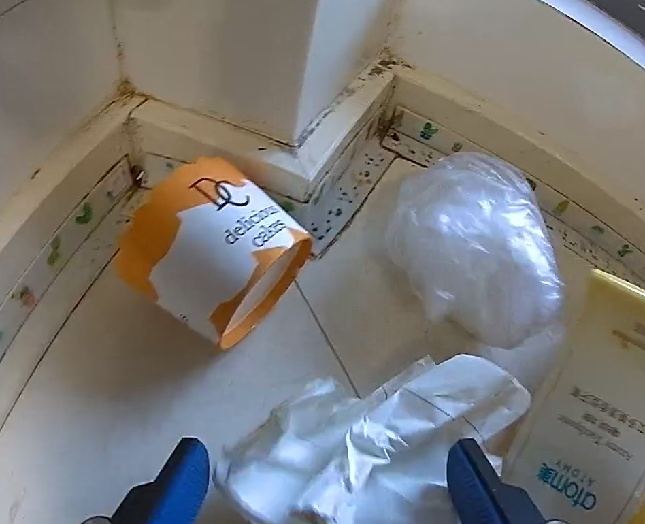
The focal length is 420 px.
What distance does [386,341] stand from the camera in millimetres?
162

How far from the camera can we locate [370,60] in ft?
0.608

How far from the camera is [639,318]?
0.334ft

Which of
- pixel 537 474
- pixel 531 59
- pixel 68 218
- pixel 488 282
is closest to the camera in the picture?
pixel 537 474

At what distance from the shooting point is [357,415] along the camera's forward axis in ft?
0.363

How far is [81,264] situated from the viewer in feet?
0.513

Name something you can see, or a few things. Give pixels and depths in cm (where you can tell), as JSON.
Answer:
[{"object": "clear plastic bag", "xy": [473, 258]}, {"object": "orange paper cup", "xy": [216, 261], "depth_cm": 11.5}]

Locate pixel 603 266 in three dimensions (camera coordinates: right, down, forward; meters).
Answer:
(0.168, -0.005, 0.212)

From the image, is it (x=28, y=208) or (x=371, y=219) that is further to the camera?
(x=371, y=219)

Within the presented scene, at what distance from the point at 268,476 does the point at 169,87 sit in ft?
0.474

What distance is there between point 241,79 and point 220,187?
0.138 ft

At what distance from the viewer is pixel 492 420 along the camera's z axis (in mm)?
108

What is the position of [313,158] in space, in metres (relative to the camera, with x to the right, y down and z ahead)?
(-0.003, -0.039, 0.155)

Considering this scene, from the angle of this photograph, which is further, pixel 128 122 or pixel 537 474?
pixel 128 122

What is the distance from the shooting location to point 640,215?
19.2 cm

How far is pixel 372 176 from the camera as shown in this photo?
208 millimetres

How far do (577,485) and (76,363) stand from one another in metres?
0.179

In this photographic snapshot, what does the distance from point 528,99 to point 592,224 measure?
8.4cm
